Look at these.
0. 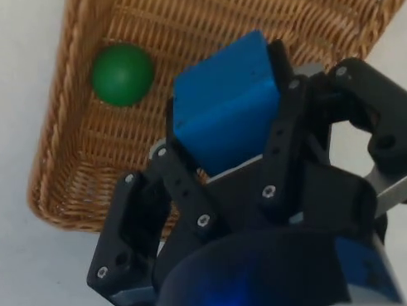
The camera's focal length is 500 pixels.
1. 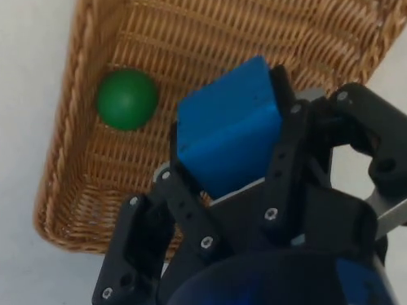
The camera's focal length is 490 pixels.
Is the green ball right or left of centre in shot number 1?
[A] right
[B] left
B
